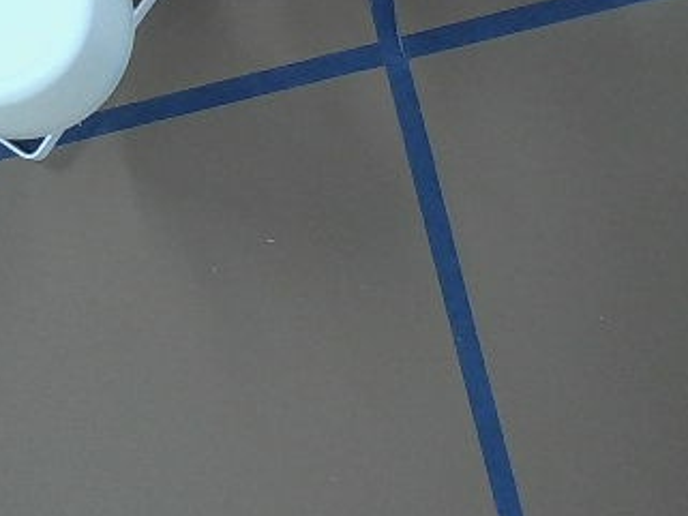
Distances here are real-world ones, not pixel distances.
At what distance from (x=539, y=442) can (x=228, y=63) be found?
7.87 inches

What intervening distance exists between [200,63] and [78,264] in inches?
3.85

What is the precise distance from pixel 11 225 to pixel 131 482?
4.62 inches

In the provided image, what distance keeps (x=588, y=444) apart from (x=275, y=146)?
0.175m

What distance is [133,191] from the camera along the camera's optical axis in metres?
0.405

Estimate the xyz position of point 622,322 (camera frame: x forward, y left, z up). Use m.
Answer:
(0.423, -0.112, -0.026)

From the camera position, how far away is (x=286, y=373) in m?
0.413

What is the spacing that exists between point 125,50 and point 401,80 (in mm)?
148

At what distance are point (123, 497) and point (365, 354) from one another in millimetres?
116

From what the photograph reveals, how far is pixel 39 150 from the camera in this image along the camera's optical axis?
39.5cm

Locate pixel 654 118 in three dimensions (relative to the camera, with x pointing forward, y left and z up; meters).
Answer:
(0.421, -0.125, 0.057)

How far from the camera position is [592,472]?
42.4 centimetres

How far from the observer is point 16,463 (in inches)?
15.94

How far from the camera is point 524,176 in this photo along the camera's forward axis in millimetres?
417

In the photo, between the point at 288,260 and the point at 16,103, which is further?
the point at 288,260

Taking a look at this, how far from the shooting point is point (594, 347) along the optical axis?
42.2cm

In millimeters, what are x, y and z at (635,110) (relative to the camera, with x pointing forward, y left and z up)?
(420, -118, 61)

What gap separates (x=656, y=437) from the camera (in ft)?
1.396

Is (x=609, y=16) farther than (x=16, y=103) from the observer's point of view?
Yes

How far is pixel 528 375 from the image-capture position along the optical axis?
1.380 feet
